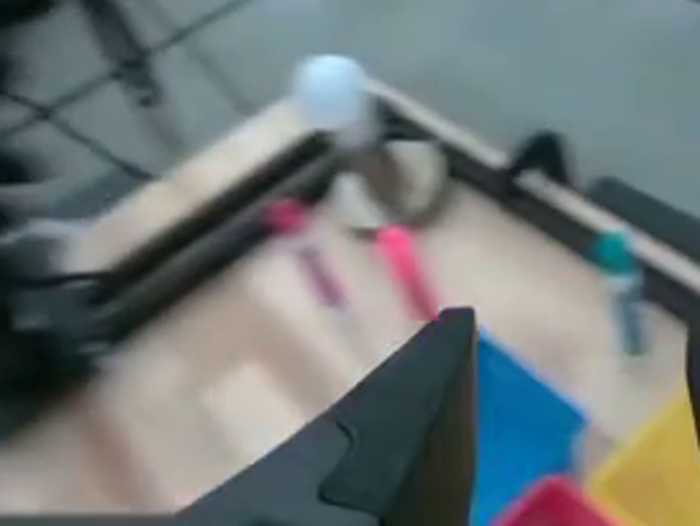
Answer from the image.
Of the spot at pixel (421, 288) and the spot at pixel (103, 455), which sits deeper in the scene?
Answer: The spot at pixel (103, 455), it's more distant.
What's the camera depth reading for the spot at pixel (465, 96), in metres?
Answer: Its depth is about 2.26 metres.
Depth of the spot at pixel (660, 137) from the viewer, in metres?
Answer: 1.89 metres.
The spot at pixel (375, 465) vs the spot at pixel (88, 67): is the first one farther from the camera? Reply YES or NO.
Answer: NO
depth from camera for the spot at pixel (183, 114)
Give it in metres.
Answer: It's 2.69 metres away.
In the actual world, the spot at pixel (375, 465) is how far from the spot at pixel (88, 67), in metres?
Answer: I get 3.22 metres.
